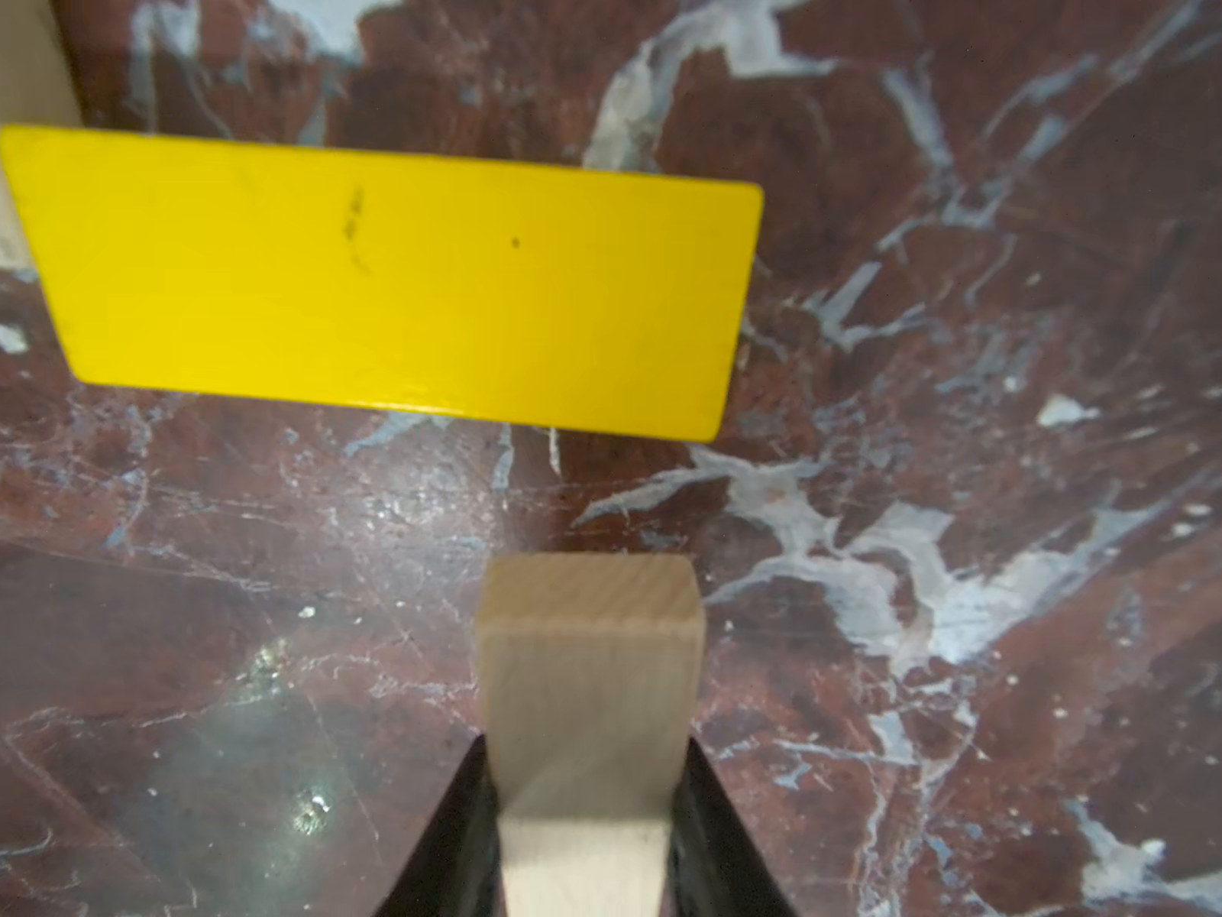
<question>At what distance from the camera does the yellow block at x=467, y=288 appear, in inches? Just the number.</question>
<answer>2.5</answer>
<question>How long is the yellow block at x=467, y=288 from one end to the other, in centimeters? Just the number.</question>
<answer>8.9</answer>
